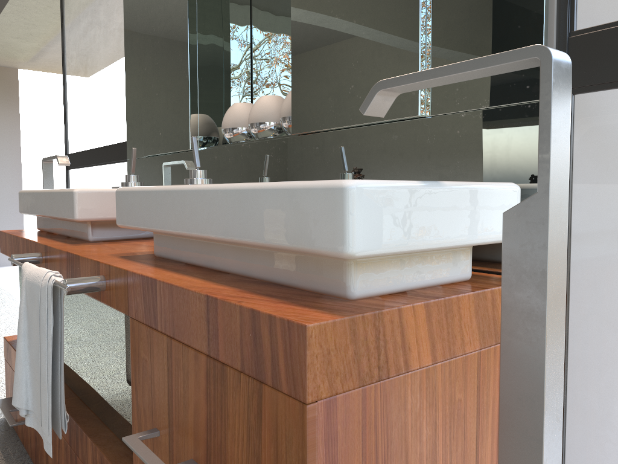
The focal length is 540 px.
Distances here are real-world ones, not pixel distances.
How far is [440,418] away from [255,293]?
29 centimetres

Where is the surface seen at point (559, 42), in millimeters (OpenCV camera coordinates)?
(381, -280, 815)

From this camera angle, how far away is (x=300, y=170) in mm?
1304

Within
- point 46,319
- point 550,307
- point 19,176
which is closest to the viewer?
point 550,307

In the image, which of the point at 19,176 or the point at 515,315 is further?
the point at 19,176

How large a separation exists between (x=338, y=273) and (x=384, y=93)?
249 mm

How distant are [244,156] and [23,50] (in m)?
5.10

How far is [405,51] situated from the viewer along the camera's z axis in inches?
39.5

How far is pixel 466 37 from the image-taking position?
92 cm

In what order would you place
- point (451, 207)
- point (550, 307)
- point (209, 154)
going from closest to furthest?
point (550, 307)
point (451, 207)
point (209, 154)

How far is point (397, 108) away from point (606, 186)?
4524mm

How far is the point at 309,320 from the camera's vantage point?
564 mm

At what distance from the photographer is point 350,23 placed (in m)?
1.12

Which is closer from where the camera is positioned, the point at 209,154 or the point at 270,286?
the point at 270,286

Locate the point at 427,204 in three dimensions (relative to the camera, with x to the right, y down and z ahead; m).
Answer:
(0.15, -0.03, 0.66)

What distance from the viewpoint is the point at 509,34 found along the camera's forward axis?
2.82ft

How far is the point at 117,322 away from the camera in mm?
1146

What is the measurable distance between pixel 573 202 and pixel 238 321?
15.0ft

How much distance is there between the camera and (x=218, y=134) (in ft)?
5.85

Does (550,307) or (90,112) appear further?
(90,112)

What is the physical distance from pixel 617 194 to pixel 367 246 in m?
4.90

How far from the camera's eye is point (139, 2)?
2049 mm

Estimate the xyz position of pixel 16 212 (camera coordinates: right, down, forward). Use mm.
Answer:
(-3468, -162, 6347)
